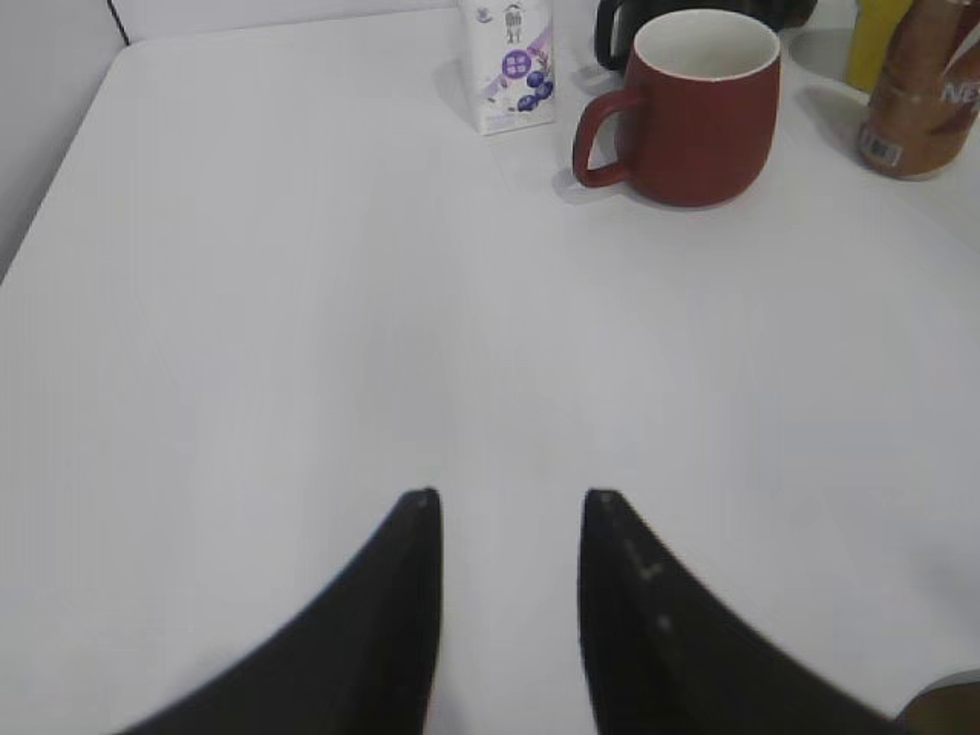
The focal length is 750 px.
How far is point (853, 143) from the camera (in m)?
0.48
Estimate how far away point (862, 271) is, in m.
0.40
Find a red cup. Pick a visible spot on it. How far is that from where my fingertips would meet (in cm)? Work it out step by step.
Where the fingertips would meet: pixel (507, 563), depth ≈ 12.0 cm
Red cup: pixel (699, 100), depth ≈ 39.4 cm
Ahead = object depth − fingertip depth = 39.4 − 12.0 = 27.4 cm
Right of the fingertips ≈ 10.6 cm
Down from the fingertips ≈ -16.1 cm
Total distance = √(ahead² + right² + down²) = √(27.4² + 10.6² + (-16.1)²) = 33.5 cm
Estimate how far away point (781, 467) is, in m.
0.32
